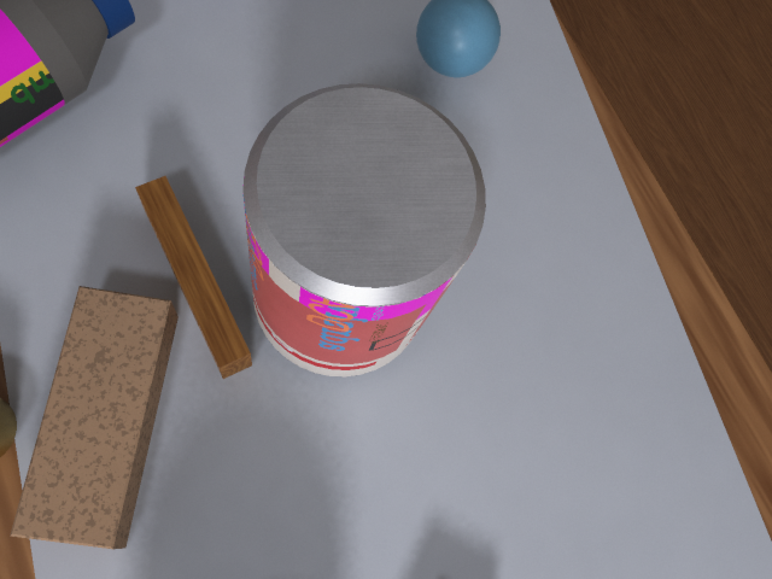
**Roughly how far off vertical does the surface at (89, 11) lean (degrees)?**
37 deg

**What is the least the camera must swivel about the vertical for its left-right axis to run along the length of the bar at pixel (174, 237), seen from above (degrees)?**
62 deg

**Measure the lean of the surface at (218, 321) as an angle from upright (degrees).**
90 deg

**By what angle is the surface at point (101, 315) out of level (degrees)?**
0 deg

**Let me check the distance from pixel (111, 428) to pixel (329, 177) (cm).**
12.8 centimetres

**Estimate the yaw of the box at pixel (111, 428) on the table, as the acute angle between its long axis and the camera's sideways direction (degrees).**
83 deg

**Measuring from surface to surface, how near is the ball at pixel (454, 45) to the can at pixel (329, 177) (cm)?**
8.0 centimetres

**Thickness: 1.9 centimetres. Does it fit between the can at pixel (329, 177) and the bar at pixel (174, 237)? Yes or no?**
no

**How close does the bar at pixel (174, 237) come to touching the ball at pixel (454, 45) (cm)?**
13.3 centimetres

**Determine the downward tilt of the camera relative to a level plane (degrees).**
70 deg

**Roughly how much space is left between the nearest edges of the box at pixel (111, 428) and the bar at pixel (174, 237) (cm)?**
0.6 centimetres

